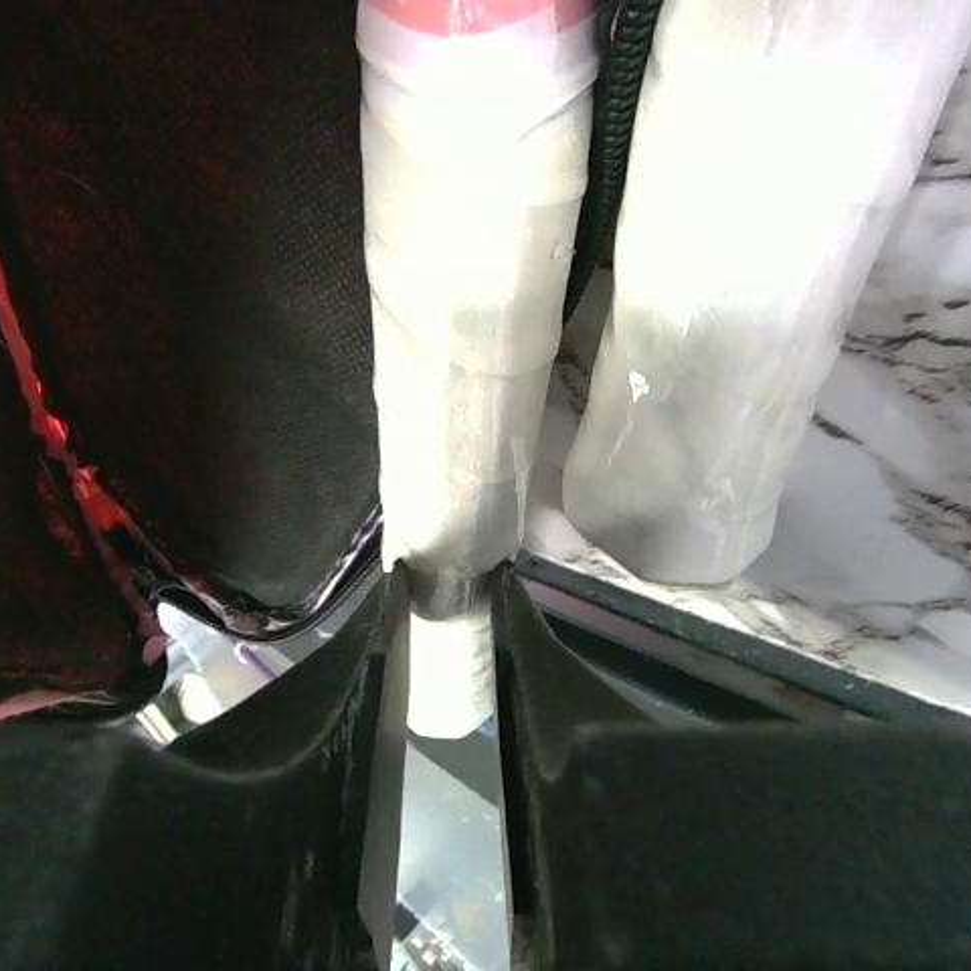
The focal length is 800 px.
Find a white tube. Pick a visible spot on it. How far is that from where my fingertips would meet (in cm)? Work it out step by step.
Where the fingertips would meet: pixel (454, 595), depth ≈ 14.9 cm
White tube: pixel (789, 112), depth ≈ 7.3 cm
Forward = object depth − fingertip depth = 7.3 − 14.9 = -7.6 cm
Right of the fingertips ≈ 3.4 cm
Down from the fingertips ≈ -5.5 cm
Distance = √(forward² + right² + down²) = √((-7.6)² + 3.4² + (-5.5)²) = 10.0 cm
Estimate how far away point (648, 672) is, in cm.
19.0
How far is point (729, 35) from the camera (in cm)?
7.2
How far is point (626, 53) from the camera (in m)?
0.086
